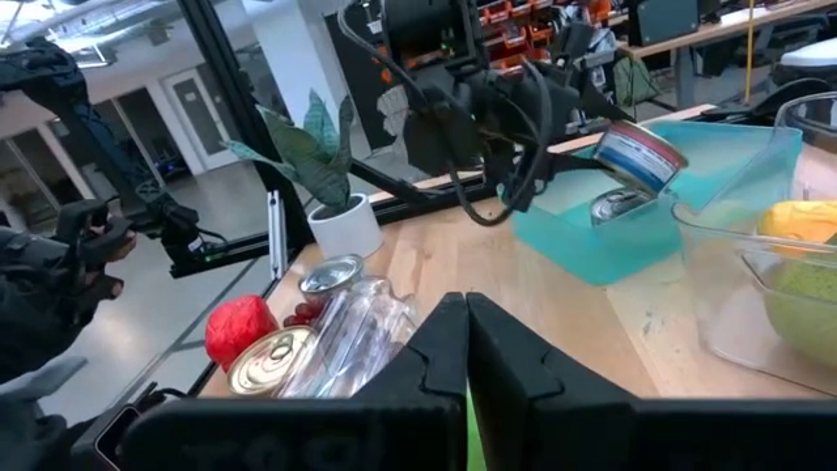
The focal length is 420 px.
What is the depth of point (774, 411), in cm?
3.3
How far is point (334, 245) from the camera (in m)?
0.601
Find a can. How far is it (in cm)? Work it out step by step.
Position in the image: (644, 161)
Endpoints: (602, 136), (671, 179)
Apparent size = sqrt((671 - 602)^2 + (179 - 136)^2) = 81 px
True size ≈ 7.5 cm
Distance from the camera = focal length * true size / apparent size = 420 * 7.5 / 81 = 38.9 cm
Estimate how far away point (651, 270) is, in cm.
39.4
